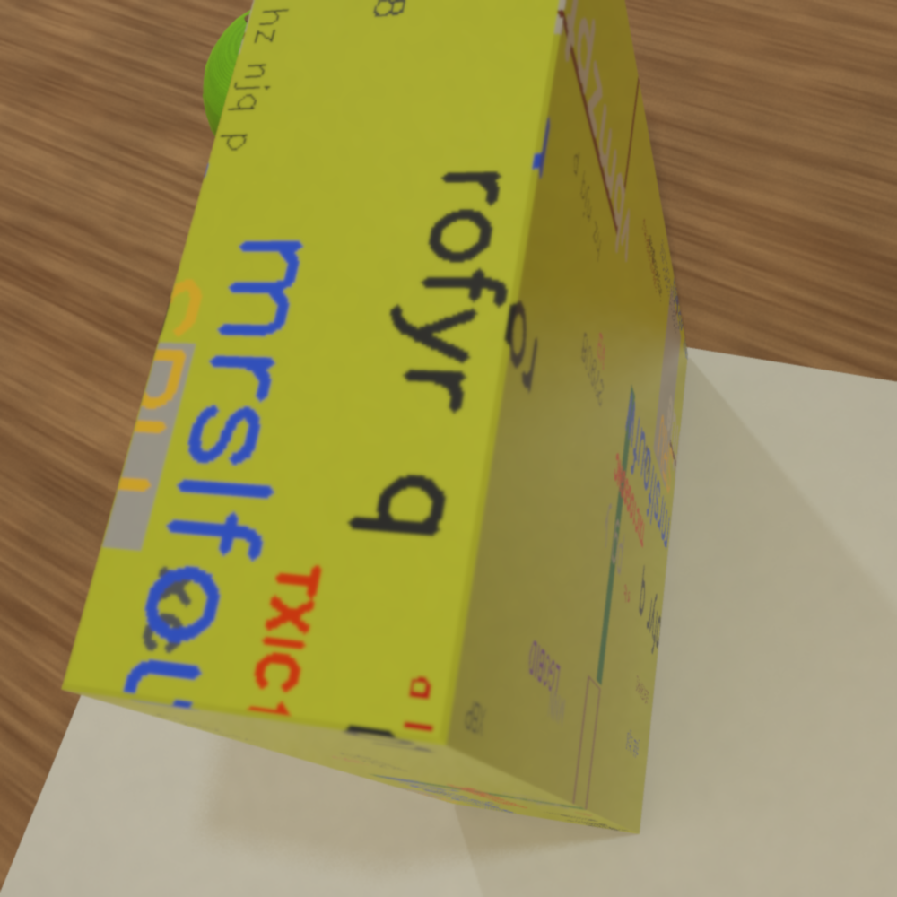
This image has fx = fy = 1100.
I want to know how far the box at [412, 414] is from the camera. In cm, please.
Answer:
15.5 cm.
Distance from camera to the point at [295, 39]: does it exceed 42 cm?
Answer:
No.
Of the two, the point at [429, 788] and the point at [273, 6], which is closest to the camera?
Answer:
The point at [273, 6].
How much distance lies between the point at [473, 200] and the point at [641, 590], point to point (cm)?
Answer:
15.8 cm.
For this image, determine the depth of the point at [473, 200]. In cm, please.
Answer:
16.6 cm.
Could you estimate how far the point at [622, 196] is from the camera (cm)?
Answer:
23.5 cm.
